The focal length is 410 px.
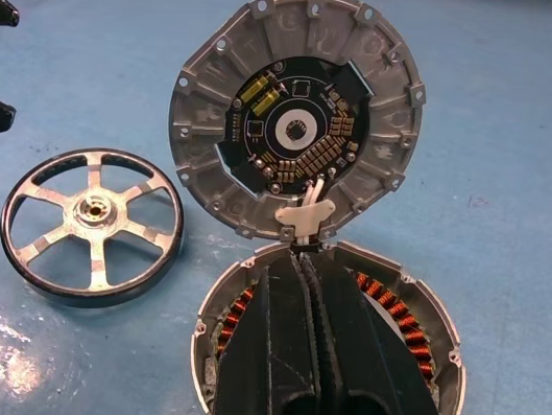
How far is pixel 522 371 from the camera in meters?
0.178

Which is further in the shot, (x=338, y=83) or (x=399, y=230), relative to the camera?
(x=399, y=230)

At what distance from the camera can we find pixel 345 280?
0.085 m

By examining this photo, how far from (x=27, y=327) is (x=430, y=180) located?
0.787 feet

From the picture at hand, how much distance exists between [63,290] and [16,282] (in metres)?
0.052

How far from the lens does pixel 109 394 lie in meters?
0.172

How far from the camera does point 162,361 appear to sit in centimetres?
18.3

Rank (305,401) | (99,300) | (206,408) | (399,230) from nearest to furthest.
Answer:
(305,401), (206,408), (99,300), (399,230)

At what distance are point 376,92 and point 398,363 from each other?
0.107 metres

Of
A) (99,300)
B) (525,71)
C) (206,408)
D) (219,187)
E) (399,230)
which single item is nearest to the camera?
(206,408)

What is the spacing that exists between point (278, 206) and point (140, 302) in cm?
9.1

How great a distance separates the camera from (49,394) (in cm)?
17.1

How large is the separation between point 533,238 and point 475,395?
10.0cm

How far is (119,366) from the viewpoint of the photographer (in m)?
0.180

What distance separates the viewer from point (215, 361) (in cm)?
15.5

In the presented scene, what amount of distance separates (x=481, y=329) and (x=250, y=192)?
12.4cm

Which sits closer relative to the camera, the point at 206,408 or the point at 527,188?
the point at 206,408

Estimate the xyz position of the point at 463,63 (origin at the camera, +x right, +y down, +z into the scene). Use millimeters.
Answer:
(159, -122, 360)

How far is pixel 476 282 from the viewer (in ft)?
0.688

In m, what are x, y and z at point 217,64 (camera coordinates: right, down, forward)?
(-0.019, -0.047, 0.136)

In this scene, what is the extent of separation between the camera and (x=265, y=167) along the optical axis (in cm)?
16.1

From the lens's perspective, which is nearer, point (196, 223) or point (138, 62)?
point (196, 223)

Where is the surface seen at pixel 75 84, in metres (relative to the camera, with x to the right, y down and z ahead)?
(-0.176, -0.109, 0.353)
